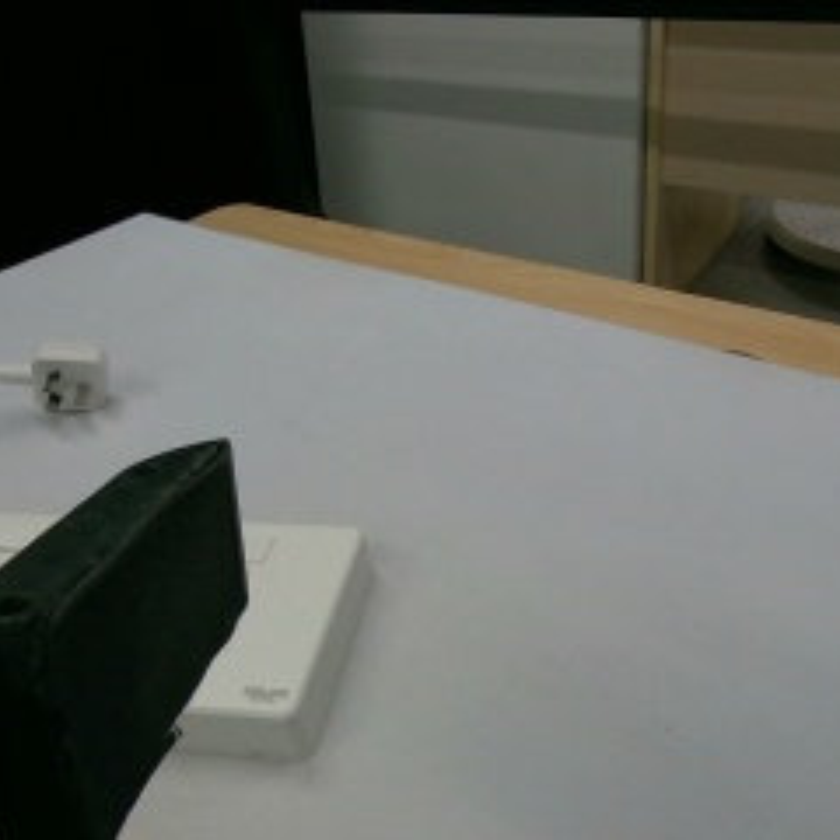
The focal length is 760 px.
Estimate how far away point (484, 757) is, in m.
0.244
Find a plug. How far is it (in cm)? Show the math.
Location: (71, 365)
Opposite edges: (70, 344), (70, 411)
Size in pixels = 411 - 344 = 67 px
Physical size ≈ 3.7 cm
Depth = focal length × physical size / size in pixels = 760 × 3.7 / 67 = 42.0 cm
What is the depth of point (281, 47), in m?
1.505
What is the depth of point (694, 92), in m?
1.373
